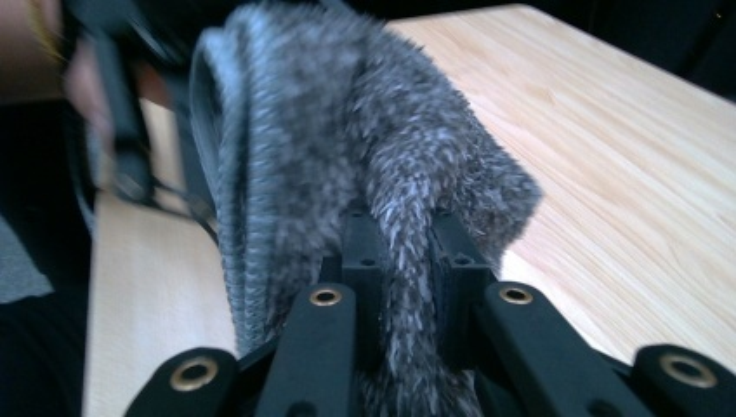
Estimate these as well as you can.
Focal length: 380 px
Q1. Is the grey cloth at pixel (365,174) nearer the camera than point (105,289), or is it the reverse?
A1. Closer: the grey cloth at pixel (365,174)

